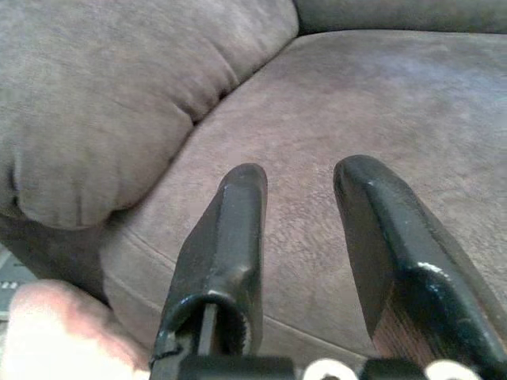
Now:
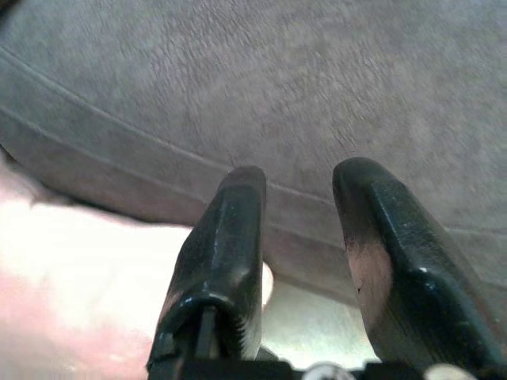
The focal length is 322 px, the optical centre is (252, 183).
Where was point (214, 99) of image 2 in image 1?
[341, 282]
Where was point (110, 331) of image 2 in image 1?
out of view
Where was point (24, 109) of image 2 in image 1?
[149, 290]
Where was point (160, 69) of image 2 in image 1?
[283, 253]
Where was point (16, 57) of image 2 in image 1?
[149, 245]
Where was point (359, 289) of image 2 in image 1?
on the gripper
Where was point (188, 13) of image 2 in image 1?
[305, 198]
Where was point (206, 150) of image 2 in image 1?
[334, 335]
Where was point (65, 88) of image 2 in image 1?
hidden
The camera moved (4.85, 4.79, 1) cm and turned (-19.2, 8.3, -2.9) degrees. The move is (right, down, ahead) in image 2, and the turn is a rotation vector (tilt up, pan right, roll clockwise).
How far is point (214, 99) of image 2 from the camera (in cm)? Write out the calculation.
Same point in image 1: (341, 282)
Lens distortion: small
Without the rotation = (341, 282) rotated by (19.2, -8.3, 2.9) degrees = (287, 173)
Shift in y = 173 − 99 = 74 px
Pixels from centre = 173 − 183 = -10 px
Depth = (focal length × move down − pixels from centre × move ahead) ÷ shift = (322 × 4.79 − (-10) × 1) ÷ 74 = (1542.38 − (-10)) ÷ 74 = 1552.38 ÷ 74 = 21.0 cm
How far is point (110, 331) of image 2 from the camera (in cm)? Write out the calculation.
Same point in image 1: out of view, so can't triangulate
Estimated depth ≈ 27.1 cm
